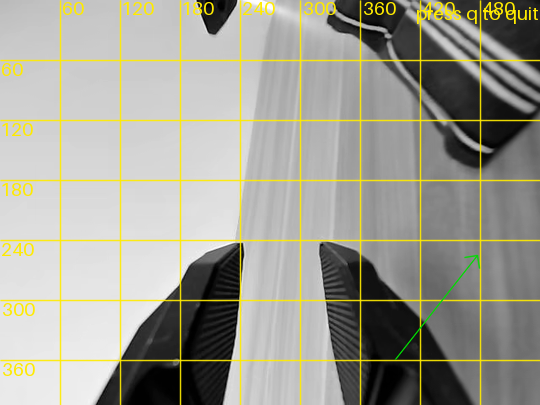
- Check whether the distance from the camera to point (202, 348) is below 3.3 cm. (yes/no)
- no
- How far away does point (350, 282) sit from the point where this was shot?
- ~6.7 cm
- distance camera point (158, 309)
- ~6.2 cm
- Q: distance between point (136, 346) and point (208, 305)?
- ~1.7 cm
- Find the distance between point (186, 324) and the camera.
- ~5.7 cm
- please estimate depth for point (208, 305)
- ~6.2 cm
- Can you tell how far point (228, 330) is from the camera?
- ~7.4 cm
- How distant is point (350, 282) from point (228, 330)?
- ~3.7 cm
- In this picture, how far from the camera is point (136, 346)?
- ~5.6 cm
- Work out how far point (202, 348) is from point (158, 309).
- ~1.4 cm
